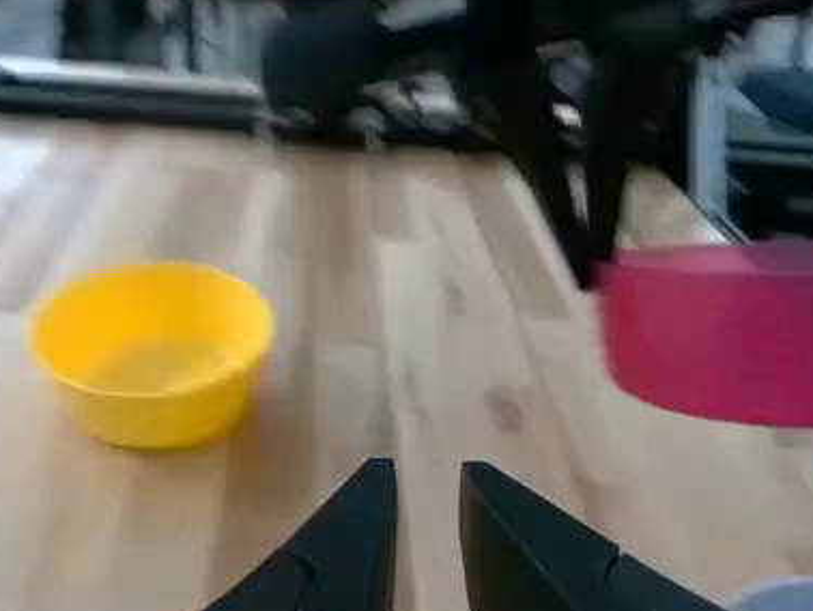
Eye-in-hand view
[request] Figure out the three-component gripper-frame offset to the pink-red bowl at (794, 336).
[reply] Right: 10.4 centimetres, up: 0.4 centimetres, forward: 8.3 centimetres
